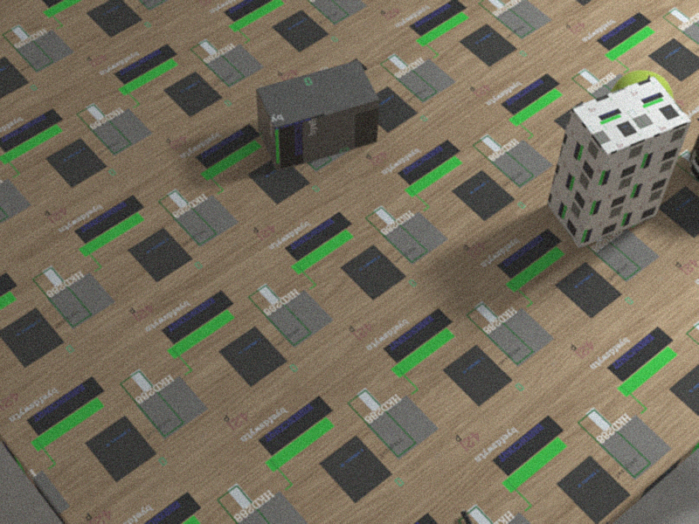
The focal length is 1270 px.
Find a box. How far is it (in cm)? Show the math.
Position in the image: (317, 114)
Opposite edges: (259, 132), (378, 97)
Size in the image = sqrt((378 - 259)^2 + (132 - 97)^2) = 124 px
Real size: about 14.1 cm
Distance from the camera = focal length * real size / size in the image = 1270 * 14.1 / 124 = 144.4 cm
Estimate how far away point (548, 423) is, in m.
1.246
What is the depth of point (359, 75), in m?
1.396
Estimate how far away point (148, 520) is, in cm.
118.0
